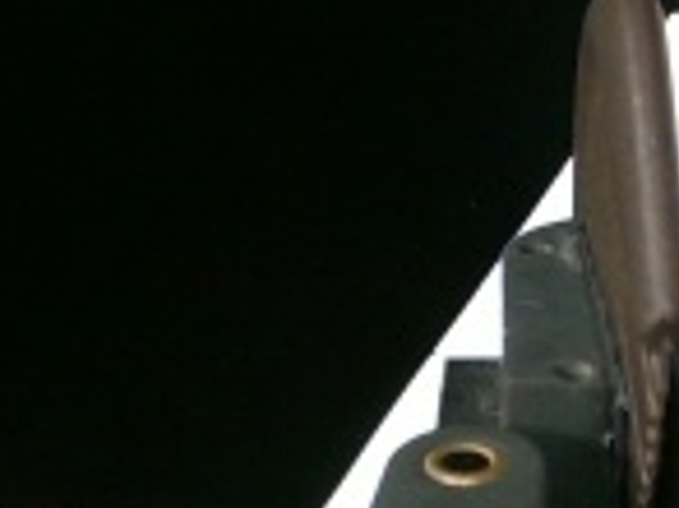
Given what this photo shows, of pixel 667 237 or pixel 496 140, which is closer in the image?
pixel 667 237

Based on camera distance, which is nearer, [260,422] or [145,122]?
[145,122]

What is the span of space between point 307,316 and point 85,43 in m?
0.409

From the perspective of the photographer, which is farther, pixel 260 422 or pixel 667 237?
pixel 260 422

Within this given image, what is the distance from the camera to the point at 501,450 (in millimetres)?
75

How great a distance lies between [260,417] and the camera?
1282 mm

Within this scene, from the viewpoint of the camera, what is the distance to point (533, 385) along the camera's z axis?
81 millimetres

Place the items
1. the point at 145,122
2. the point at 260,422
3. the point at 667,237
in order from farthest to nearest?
the point at 260,422
the point at 145,122
the point at 667,237

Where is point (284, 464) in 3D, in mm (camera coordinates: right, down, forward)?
(-63, 265, 1304)

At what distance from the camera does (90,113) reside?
44.94 inches

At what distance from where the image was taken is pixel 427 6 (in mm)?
1299

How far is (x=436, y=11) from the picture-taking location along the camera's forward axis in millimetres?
1305

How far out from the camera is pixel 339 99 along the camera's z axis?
1.262 metres

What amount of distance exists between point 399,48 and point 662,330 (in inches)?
48.85

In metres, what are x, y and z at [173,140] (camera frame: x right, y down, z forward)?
(-0.179, -0.128, 1.180)

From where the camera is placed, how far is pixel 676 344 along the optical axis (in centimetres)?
7.9

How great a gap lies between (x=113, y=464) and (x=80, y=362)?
0.127 meters

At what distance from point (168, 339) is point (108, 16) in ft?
1.204

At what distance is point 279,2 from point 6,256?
413mm

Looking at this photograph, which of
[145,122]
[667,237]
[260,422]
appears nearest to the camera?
[667,237]

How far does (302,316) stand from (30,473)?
0.347 m

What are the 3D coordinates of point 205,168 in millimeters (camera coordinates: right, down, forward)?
(-146, -99, 1203)

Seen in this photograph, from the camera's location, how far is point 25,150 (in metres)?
1.122
